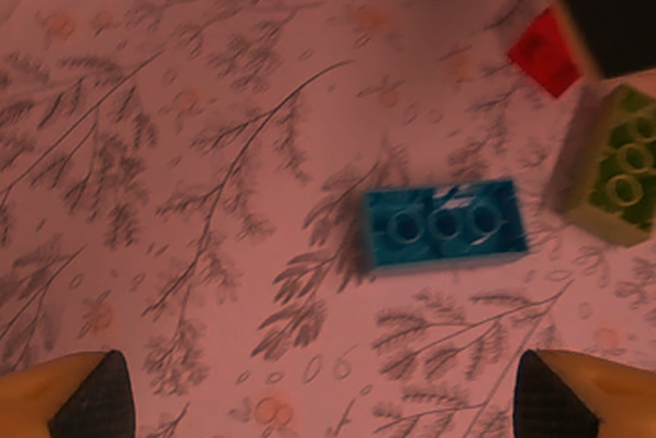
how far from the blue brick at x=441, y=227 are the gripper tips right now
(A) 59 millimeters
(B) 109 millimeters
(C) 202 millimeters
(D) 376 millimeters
C
